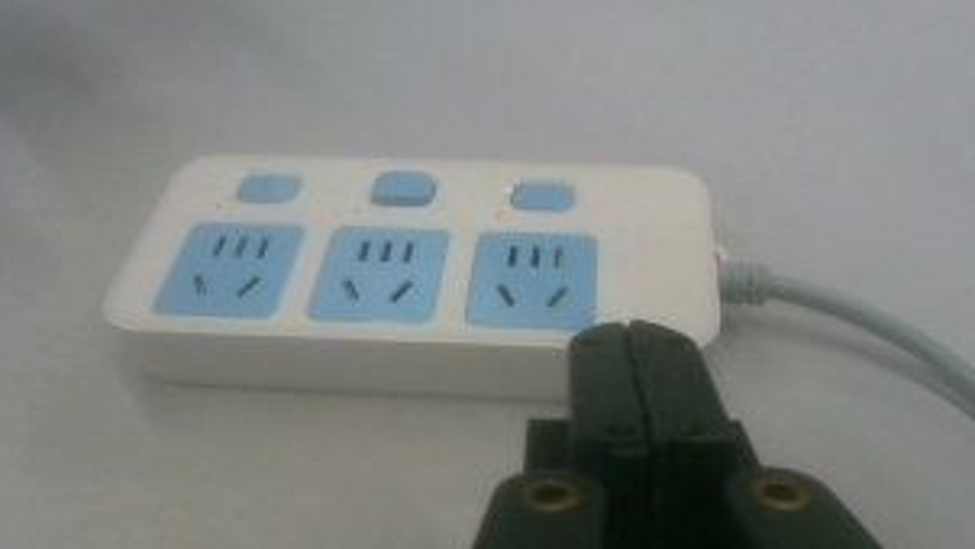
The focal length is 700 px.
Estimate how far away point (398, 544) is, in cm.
18.0
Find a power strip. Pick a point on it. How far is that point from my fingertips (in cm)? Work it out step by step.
Where the fingertips would meet: pixel (619, 373), depth ≈ 11.2 cm
Power strip: pixel (343, 276), depth ≈ 19.2 cm
Forward = object depth − fingertip depth = 19.2 − 11.2 = 8.0 cm
Right of the fingertips ≈ -6.9 cm
Down from the fingertips ≈ -2.2 cm
Total distance = √(forward² + right² + down²) = √(8.0² + (-6.9)² + (-2.2)²) = 10.8 cm
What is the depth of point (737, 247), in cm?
24.0
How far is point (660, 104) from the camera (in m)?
0.285
